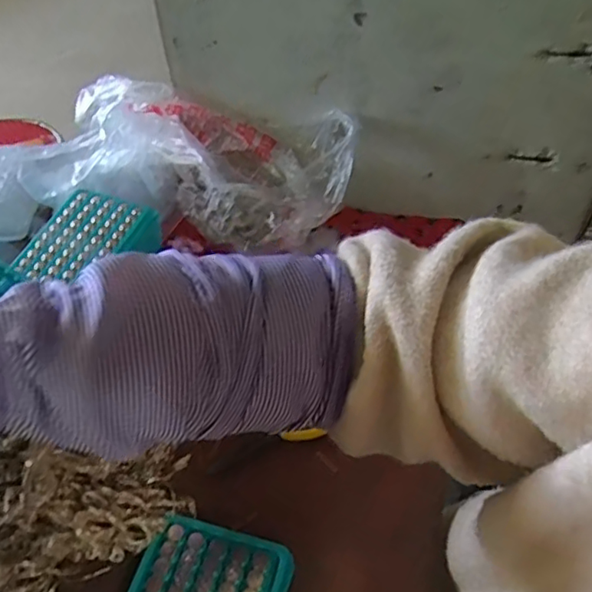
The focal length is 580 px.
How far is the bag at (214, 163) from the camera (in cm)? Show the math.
Endpoints: (74, 118), (353, 162)
Physical span: about 29.7 cm
Span in pixels = sqrt((353 - 74)^2 + (162 - 118)^2) = 282 px
Depth = focal length * physical span / span in pixels = 580 * 29.7 / 282 = 61.1 cm
